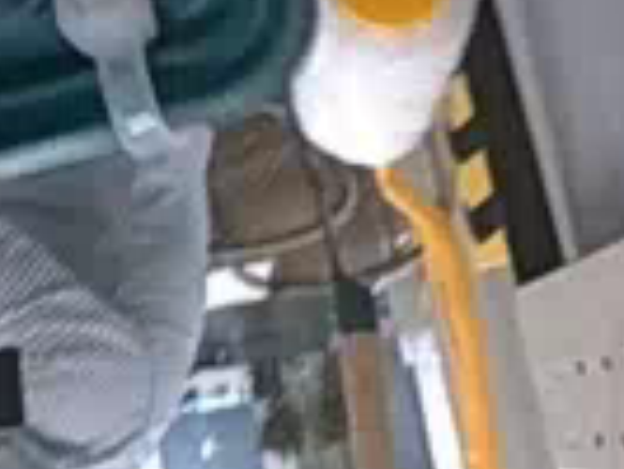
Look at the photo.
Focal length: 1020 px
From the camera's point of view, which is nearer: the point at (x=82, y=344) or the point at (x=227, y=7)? the point at (x=227, y=7)
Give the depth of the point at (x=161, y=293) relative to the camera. approximately 1220 millimetres
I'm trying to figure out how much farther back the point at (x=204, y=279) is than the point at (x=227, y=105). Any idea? approximately 1209 millimetres
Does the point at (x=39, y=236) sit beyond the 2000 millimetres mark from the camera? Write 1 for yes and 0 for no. 0
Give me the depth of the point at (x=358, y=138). approximately 272 millimetres
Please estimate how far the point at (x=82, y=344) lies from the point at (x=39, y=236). approximately 123 millimetres
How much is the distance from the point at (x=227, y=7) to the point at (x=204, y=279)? approximately 1219 millimetres
